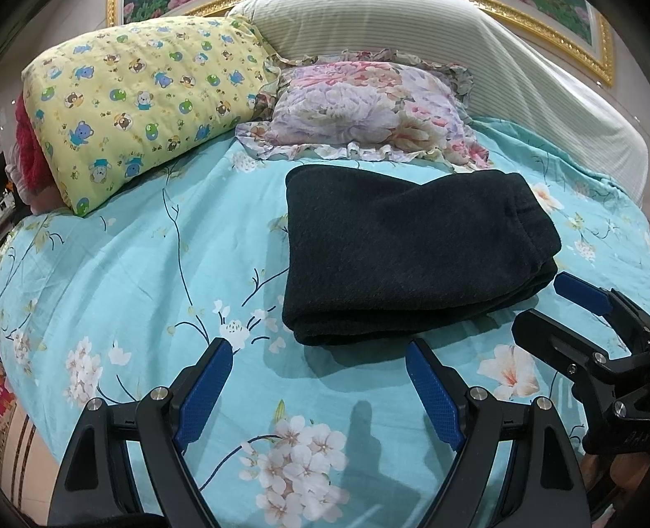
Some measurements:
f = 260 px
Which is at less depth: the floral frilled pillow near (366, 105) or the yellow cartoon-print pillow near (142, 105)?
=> yellow cartoon-print pillow
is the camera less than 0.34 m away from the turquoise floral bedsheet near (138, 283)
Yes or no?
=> Yes.
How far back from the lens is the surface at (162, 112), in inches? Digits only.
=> 10.9
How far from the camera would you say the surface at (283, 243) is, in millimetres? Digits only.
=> 249
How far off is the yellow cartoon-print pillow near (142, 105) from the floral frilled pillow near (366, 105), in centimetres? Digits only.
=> 36.5
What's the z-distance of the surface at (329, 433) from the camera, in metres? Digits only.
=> 0.126
